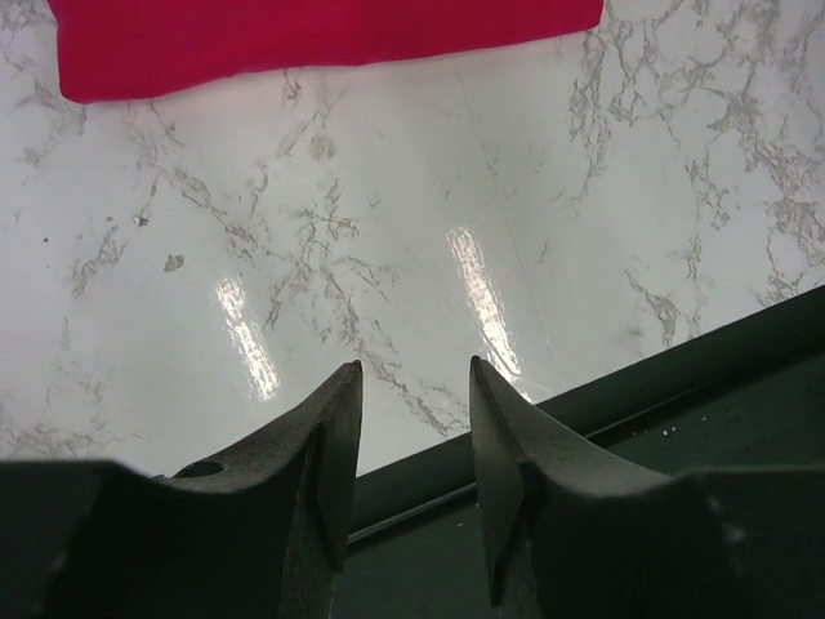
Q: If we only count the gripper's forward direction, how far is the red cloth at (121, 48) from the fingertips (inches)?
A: 5.7
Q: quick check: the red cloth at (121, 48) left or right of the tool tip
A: left
